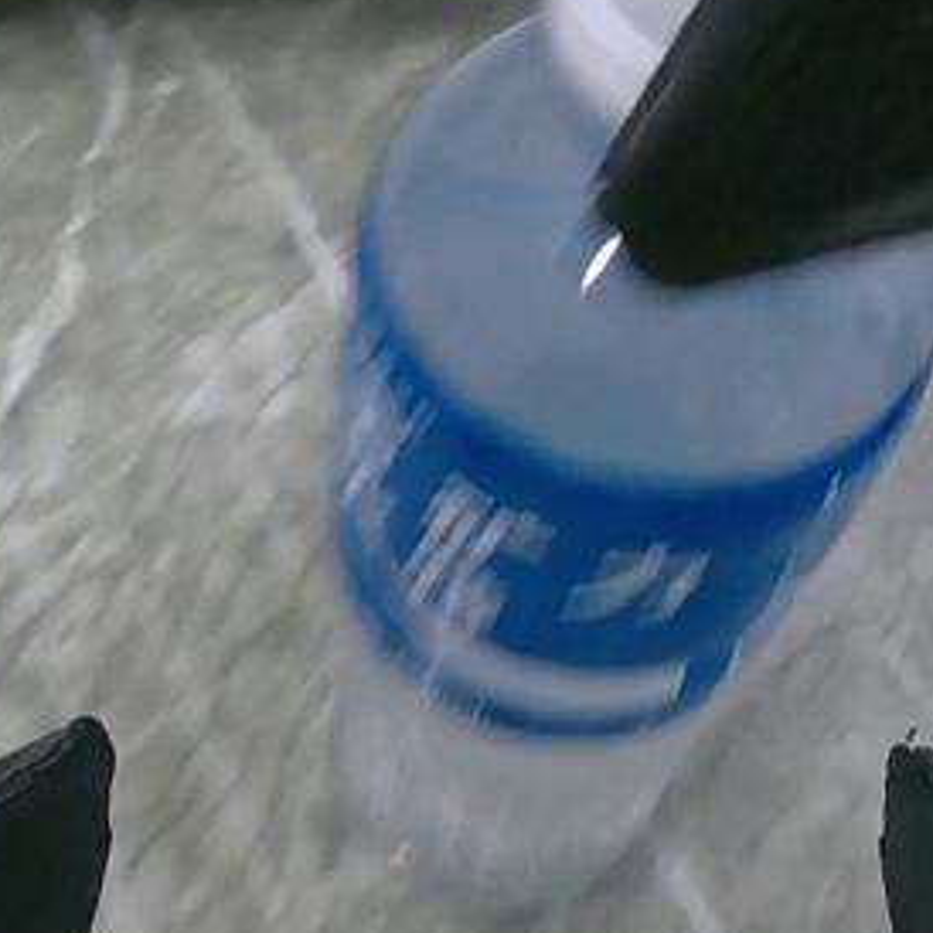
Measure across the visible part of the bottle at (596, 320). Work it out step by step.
Real span ≈ 5.6 cm
Edge pixels: (373, 190), (866, 478)
Span in pixels = √((866 − 373)² + (478 − 190)²) = 571 px
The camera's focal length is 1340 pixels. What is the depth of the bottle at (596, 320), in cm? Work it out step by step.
Distance from the camera = focal length × real span / span in pixels = 1340 × 5.6 / 571 = 13.1 cm
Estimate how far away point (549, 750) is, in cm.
17.5
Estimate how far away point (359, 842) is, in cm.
27.7
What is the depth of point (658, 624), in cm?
14.1
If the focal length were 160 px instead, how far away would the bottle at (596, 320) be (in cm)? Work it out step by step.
Distance from the camera = focal length × real span / span in pixels = 160 × 5.6 / 571 = 1.6 cm
